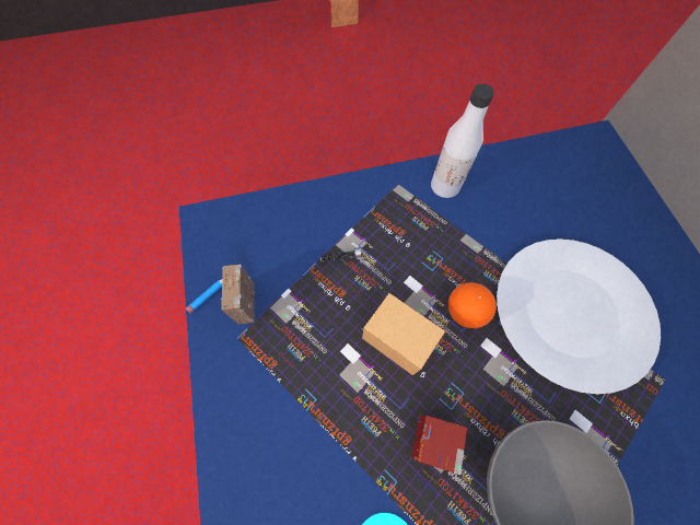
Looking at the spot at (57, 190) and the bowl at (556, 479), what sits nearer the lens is the bowl at (556, 479).
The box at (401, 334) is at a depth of 0.5 m.
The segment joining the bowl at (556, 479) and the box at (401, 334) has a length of 0.3 m.
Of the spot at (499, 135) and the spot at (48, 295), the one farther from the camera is the spot at (499, 135).
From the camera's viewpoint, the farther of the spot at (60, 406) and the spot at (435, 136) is the spot at (435, 136).
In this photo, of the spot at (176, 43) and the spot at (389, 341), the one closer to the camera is the spot at (389, 341).
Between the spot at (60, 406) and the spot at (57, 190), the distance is 1.0 m.
